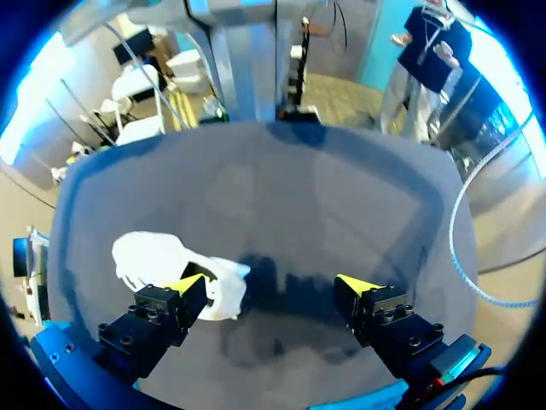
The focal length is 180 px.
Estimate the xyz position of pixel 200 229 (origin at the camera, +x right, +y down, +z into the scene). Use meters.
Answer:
(-0.135, 0.038, 0.320)

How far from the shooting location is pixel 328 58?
4.753 feet

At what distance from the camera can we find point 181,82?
1.463 m

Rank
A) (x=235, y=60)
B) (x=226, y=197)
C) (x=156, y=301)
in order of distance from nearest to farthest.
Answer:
(x=156, y=301) → (x=226, y=197) → (x=235, y=60)

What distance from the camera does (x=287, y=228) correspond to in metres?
0.320

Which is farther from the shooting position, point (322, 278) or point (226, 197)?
point (226, 197)

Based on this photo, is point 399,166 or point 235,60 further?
point 235,60

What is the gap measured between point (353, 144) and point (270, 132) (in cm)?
20.1

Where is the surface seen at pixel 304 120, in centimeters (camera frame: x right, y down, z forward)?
(19.0, -52.0, 95.4)

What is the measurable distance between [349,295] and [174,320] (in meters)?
0.092

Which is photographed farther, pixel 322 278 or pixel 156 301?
pixel 322 278

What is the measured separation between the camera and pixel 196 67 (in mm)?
1279

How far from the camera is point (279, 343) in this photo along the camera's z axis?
0.813 ft

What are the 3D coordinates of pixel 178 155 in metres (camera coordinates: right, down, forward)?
(-0.224, -0.130, 0.381)

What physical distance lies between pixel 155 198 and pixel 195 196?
0.106m

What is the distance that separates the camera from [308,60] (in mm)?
1517

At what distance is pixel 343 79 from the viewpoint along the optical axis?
1.701 meters

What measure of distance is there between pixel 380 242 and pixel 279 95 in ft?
2.314

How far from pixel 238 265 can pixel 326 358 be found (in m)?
0.242

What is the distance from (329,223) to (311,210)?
4.1 cm

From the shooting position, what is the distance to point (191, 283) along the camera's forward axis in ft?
0.302

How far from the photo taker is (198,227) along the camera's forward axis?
12.67 inches

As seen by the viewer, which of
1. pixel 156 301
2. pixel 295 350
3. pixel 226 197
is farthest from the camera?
pixel 226 197
